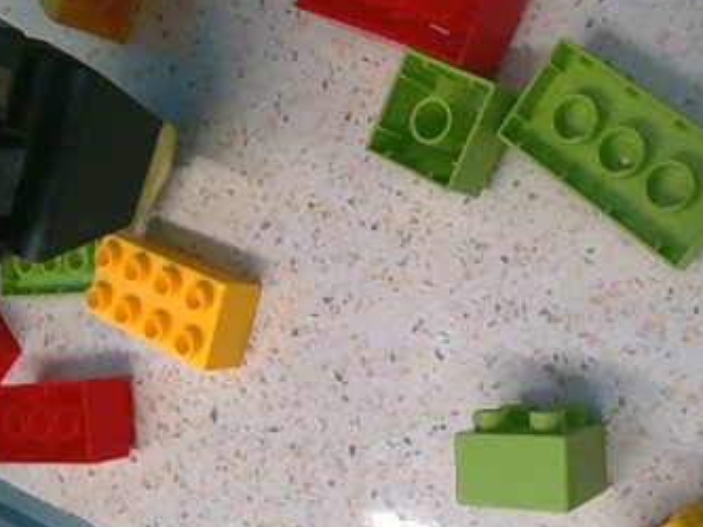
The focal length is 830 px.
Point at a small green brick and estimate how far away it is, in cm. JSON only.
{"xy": [526, 460], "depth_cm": 20.9}
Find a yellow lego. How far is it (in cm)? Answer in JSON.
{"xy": [174, 302], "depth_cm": 28.6}
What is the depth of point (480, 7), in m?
0.221
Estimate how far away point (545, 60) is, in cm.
23.7
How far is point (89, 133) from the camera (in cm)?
23.1
